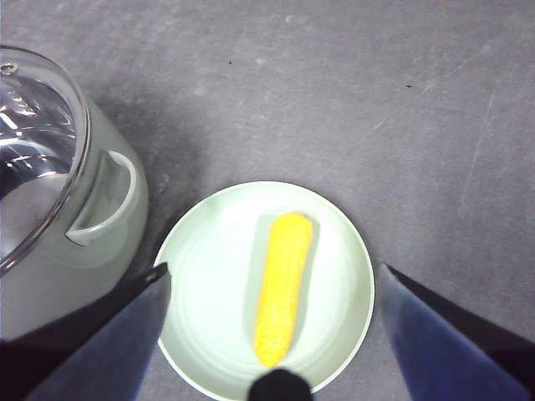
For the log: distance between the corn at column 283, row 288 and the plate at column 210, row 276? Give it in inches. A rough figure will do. about 3 inches
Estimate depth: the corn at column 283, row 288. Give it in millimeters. about 317 millimeters
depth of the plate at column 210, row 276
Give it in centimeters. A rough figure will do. about 36 centimeters
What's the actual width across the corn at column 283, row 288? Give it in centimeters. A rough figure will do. about 3 centimeters
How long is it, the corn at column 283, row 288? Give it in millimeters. about 133 millimeters
